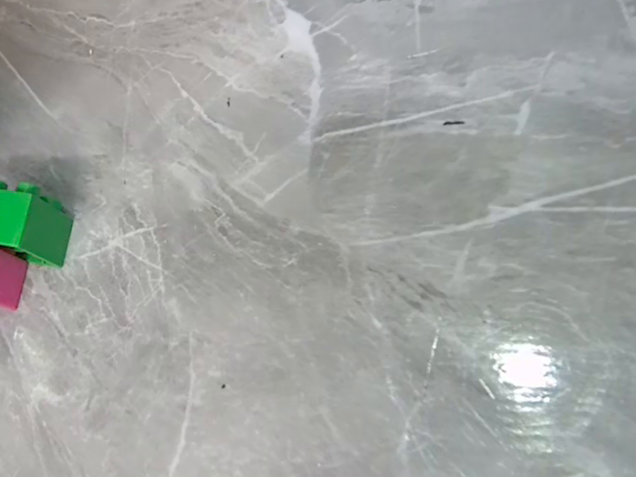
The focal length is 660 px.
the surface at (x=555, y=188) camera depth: 22.7 centimeters.
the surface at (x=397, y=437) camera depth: 21.5 centimeters.
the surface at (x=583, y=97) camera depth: 23.3 centimeters.
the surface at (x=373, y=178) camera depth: 23.6 centimeters.
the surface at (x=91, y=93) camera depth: 26.4 centimeters.
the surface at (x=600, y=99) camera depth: 23.2 centimeters.
